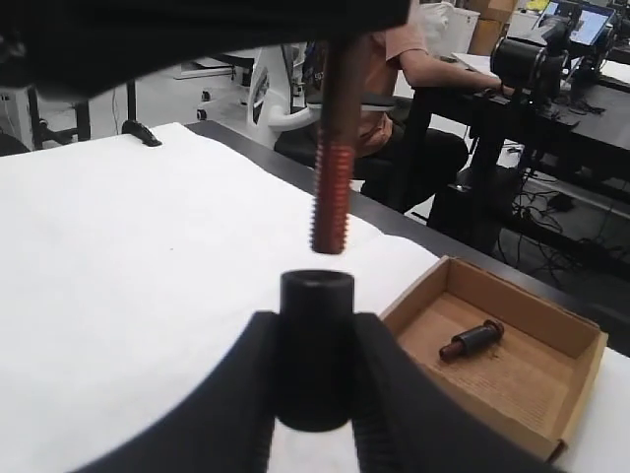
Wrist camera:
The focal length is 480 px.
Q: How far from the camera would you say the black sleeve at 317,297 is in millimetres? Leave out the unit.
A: 107
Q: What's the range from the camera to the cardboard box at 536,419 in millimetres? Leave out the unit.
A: 381
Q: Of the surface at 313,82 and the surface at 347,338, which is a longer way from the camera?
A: surface at 313,82
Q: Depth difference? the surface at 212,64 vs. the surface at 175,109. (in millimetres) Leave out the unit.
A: 779
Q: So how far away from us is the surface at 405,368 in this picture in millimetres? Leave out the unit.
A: 90
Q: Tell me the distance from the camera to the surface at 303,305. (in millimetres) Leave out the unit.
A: 107
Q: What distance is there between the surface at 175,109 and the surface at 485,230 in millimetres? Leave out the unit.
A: 1972
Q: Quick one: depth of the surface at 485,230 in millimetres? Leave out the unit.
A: 1805
